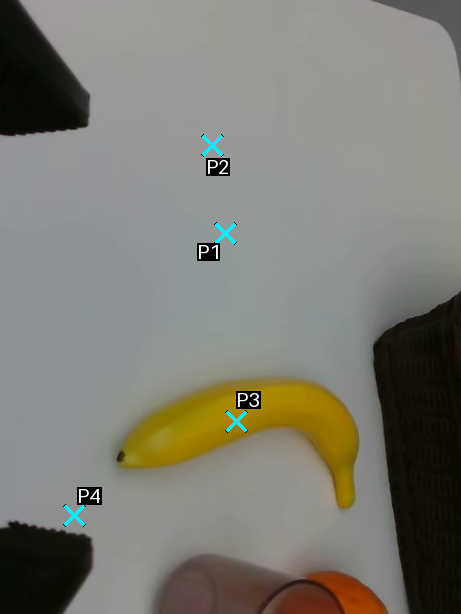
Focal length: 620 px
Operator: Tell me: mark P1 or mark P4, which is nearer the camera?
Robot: mark P4
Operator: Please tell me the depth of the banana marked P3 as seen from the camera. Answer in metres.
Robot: 0.398
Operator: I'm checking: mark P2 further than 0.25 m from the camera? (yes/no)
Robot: yes
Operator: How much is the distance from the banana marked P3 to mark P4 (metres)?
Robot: 0.110
